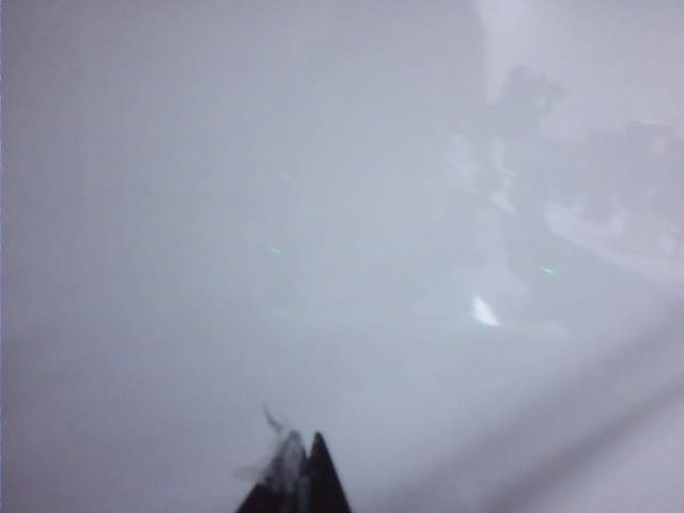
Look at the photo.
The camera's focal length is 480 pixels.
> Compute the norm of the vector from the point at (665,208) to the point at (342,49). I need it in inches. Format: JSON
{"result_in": 11.7}
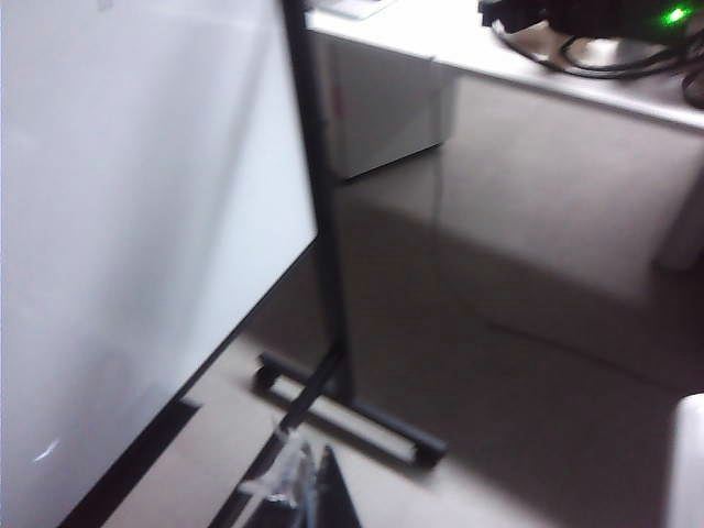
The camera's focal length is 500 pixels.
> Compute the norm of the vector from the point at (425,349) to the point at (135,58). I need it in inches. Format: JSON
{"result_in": 46.2}
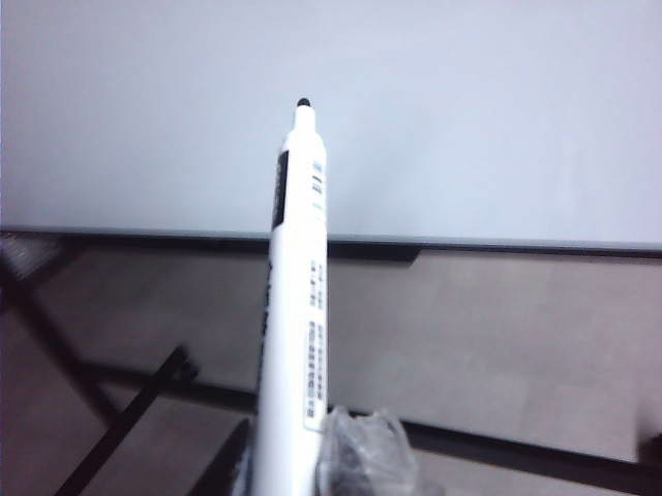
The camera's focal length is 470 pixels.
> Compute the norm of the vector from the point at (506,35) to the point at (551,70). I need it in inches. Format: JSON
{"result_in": 1.7}
